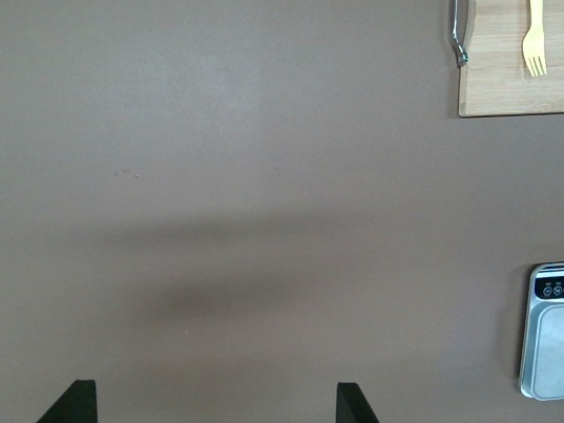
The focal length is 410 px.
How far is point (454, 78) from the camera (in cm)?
49.8
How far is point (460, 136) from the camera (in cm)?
51.4
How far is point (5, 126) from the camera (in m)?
0.471
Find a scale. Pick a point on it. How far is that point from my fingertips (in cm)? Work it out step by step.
Where the fingertips would meet: at (218, 391), depth ≈ 16.4 cm
Scale: at (549, 343), depth ≈ 55.4 cm
Forward = object depth − fingertip depth = 55.4 − 16.4 = 39.0 cm
Right of the fingertips ≈ 43.0 cm
Down from the fingertips ≈ 8.4 cm
Distance = √(forward² + right² + down²) = √(39.0² + 43.0² + 8.4²) = 58.7 cm
